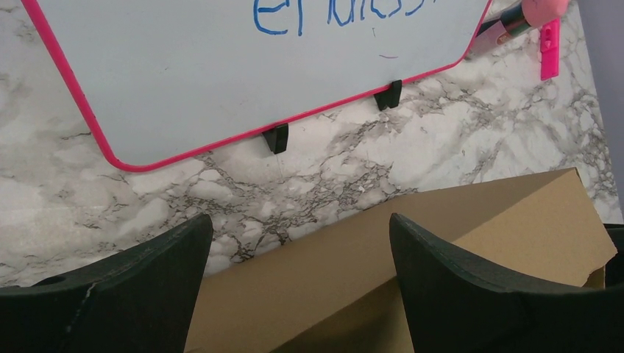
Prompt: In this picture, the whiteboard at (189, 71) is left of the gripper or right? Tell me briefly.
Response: Left, no doubt.

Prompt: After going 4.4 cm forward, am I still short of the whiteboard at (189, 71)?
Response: yes

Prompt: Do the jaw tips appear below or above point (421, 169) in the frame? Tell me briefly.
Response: In the frame, the jaw tips are below point (421, 169).

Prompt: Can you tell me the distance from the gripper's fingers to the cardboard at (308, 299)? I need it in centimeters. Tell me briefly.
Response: Roughly 4 cm.

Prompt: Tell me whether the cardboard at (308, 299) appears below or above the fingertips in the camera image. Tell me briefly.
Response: The cardboard at (308, 299) appears below the fingertips in the camera image.

